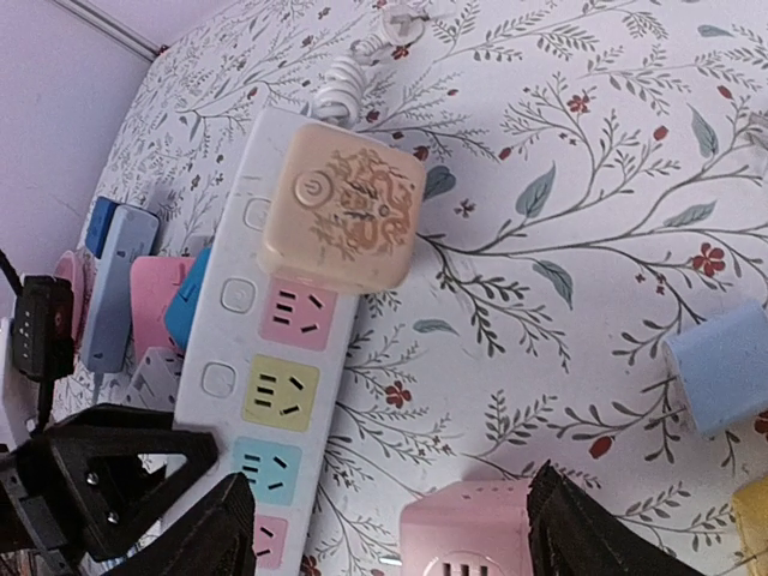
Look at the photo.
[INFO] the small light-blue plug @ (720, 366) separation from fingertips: 12.0 cm
